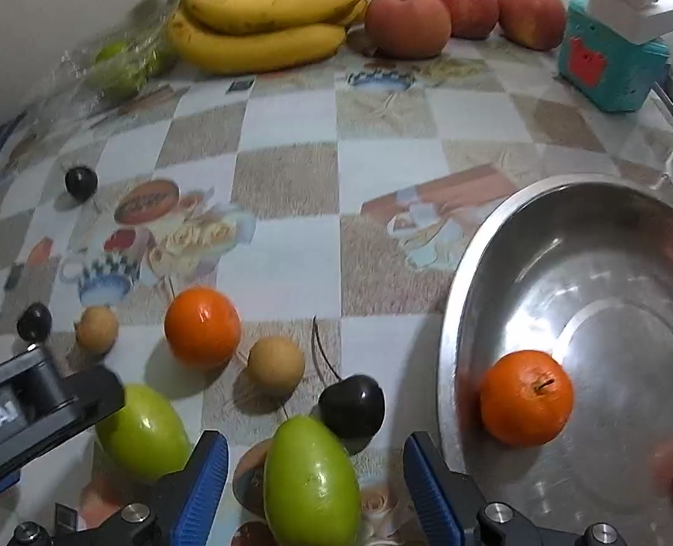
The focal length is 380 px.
**Estimate how far pixel 50,94 lies from pixel 326,48 in the physical scene. A rough figure will do. Don't use digits.**
Thirty-one centimetres

**Range to pixel 571,441? A rough figure will do. Don't use digits.**
Fourteen centimetres

**is pixel 50,94 further away than 20 centimetres from cam
Reply YES or NO.**
YES

**Find the distance between pixel 326,48 and the camera. A rough figure will do. Don't use digits.**
Twenty-nine centimetres

**Distance from camera: which is greater, pixel 143,480 or pixel 378,136?**
Pixel 378,136

**Between pixel 388,263 and pixel 571,441, what's the distance? A rough figure will do. Don't use digits.**
Thirteen centimetres

